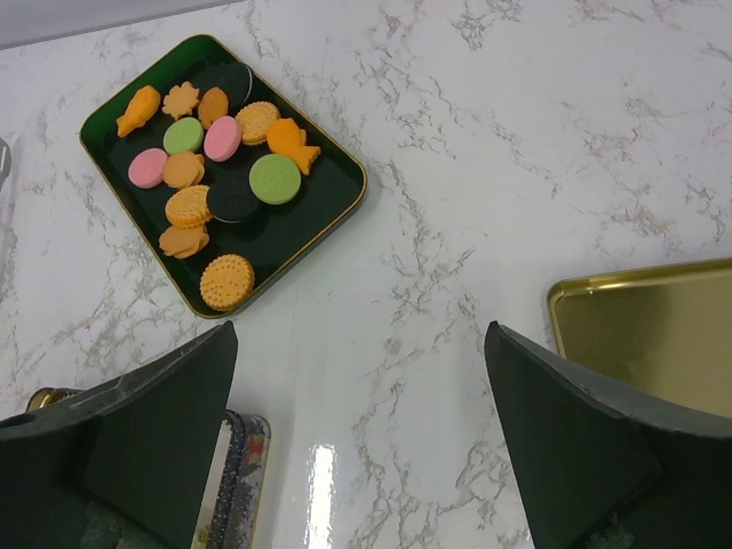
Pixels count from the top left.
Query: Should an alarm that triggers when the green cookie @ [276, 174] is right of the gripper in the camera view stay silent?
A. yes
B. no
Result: A. yes
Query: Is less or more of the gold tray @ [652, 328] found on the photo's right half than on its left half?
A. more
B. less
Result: A. more
